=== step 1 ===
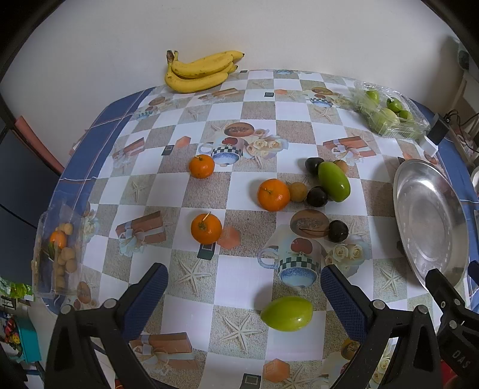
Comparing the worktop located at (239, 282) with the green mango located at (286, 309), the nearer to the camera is the green mango.
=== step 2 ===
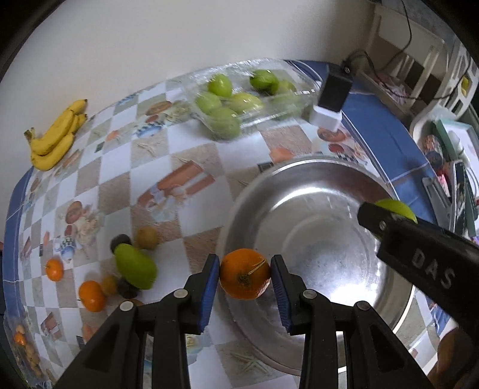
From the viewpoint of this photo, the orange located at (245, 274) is 0.111 m away.
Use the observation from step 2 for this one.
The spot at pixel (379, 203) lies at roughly 0.116 m from the camera.
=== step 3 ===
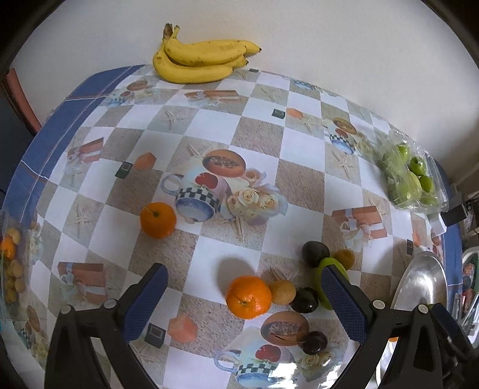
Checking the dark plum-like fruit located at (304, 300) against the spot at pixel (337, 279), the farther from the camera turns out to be the dark plum-like fruit located at (304, 300).
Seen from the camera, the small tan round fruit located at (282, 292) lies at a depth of 0.155 m.
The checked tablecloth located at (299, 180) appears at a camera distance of 0.225 m.
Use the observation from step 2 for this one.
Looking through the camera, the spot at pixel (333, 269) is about 0.180 m away.
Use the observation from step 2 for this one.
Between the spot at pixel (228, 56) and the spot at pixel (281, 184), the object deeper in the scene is the spot at pixel (228, 56).
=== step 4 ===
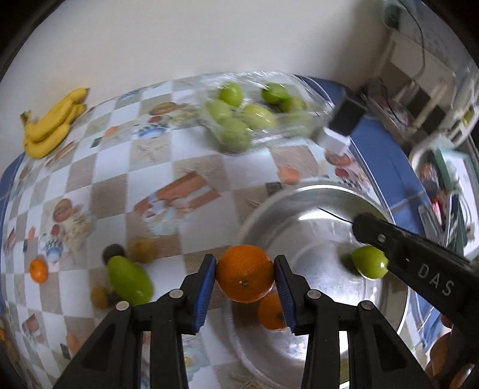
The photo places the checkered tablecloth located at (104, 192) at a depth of 0.201 m.
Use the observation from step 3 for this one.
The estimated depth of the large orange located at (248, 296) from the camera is 0.138 m.
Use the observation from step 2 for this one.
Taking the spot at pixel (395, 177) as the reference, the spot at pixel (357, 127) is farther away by 0.039 m.
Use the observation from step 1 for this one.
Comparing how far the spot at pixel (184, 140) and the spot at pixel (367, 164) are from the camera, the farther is the spot at pixel (184, 140).
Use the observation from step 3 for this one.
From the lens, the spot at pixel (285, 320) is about 0.163 m away.
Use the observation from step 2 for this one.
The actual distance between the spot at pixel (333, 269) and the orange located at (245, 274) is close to 0.124 m.
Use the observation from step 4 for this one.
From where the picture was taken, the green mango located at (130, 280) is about 0.134 m away.
